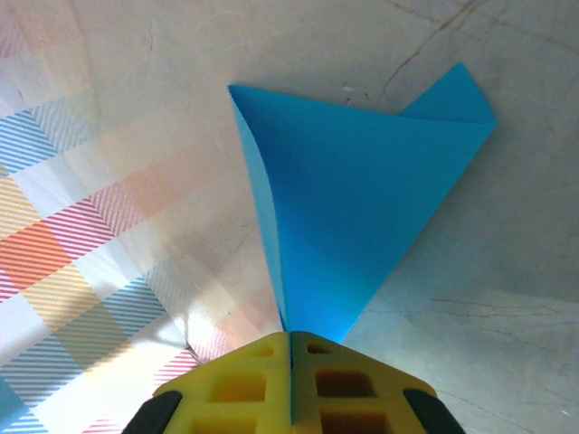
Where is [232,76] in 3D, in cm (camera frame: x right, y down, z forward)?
(-1.7, -4.5, 11.2)

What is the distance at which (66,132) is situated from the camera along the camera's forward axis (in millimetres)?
394

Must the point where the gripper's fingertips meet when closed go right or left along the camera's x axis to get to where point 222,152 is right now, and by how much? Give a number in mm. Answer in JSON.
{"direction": "left", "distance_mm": 27}

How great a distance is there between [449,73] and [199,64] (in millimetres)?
88

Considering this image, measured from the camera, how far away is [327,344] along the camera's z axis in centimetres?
8.1

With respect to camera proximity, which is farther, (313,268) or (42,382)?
(42,382)

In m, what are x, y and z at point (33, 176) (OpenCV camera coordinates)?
(-0.433, -0.071, 0.604)

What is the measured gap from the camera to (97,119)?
26.6 centimetres

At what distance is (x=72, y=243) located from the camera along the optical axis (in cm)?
62.5

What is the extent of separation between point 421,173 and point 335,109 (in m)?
0.025

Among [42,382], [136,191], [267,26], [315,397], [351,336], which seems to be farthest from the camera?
[42,382]

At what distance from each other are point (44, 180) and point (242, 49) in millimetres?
653

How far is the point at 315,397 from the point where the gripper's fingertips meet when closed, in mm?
32

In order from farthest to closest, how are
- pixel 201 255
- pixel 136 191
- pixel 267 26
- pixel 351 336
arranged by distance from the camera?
pixel 136 191
pixel 201 255
pixel 351 336
pixel 267 26

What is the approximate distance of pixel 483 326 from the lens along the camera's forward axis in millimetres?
90

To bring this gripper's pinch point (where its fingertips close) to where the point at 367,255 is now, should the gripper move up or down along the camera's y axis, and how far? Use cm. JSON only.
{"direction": "up", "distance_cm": 2.5}

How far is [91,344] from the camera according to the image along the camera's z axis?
0.628m

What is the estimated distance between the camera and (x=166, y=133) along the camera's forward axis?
0.178m

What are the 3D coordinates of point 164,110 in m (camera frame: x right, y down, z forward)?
(-0.057, -0.050, 0.165)

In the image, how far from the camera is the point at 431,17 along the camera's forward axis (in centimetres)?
6.1

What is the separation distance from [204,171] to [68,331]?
599 mm

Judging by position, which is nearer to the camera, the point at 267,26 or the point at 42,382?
the point at 267,26

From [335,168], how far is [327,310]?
0.153 feet

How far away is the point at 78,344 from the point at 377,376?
2.284 ft

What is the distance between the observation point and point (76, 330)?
2.025 feet

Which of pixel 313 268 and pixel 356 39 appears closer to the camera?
pixel 356 39

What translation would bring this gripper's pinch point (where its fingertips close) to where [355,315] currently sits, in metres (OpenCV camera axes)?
(0.020, -0.005, 0.017)
